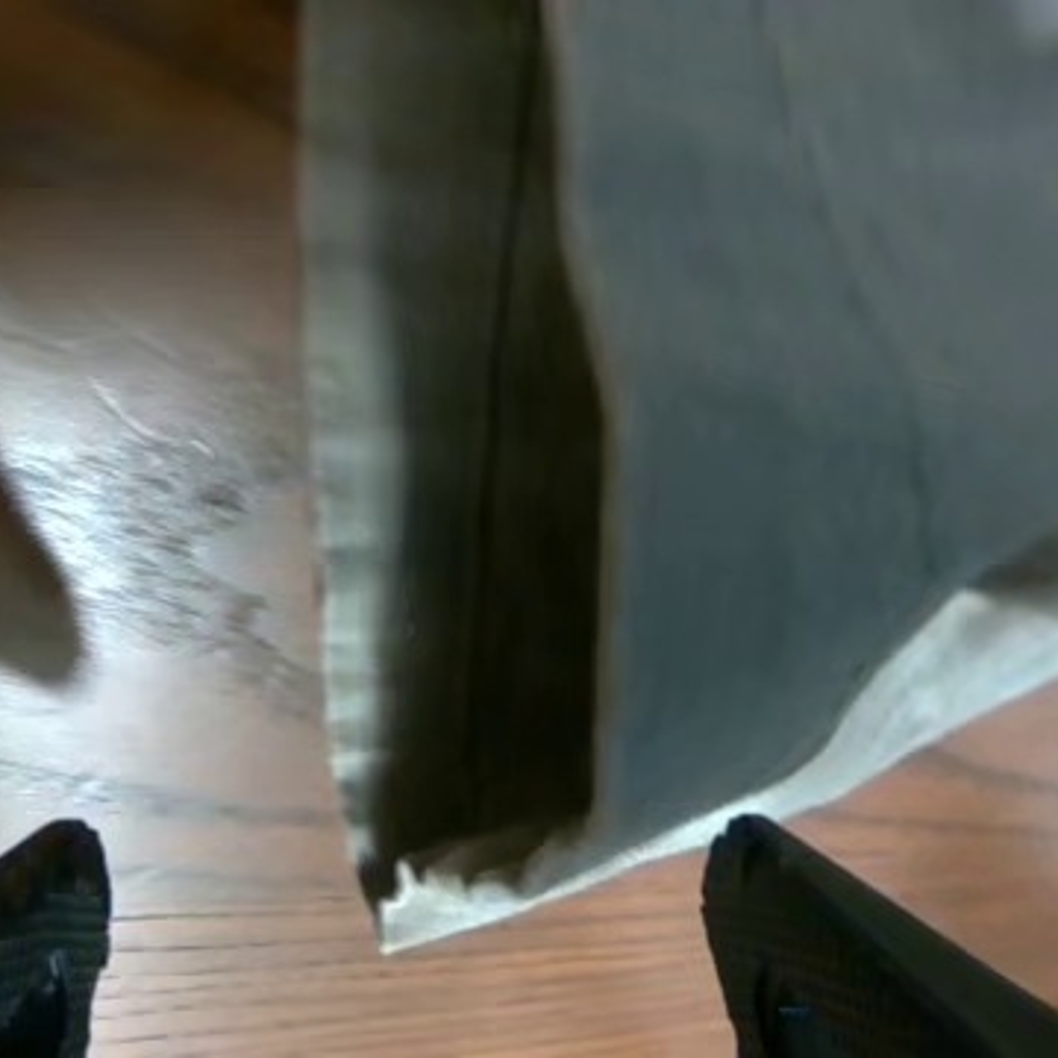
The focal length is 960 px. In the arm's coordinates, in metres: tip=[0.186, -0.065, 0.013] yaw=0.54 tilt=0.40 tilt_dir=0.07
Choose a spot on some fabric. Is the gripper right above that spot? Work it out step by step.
Fabric: pixel (941, 221)
Spot straight below the gripper: (323, 678)
Gap right in the picture ≈ 0.073 m
Gap up in the picture ≈ 0.048 m
Picture right, in the arm's axes = (cos(yaw), sin(yaw)) = (cos(0.54), sin(0.54)) = (0.858, 0.514)
Picture up, in the arm's axes = (-sin(yaw), cos(yaw)) = (-0.514, 0.858)
Move = gap right × picture right + gap up × picture up = 0.073 × (0.858, 0.514) + 0.048 × (-0.514, 0.858) = (0.038, 0.079) m
New position = tip + move = (0.186, -0.065) + (0.038, 0.079) = (0.224, 0.014) m
Length of the move = √(0.038² + 0.079²) = 0.088 m
Lined up (within 0.02 m)? 0.088 ≥ 0.02, so no
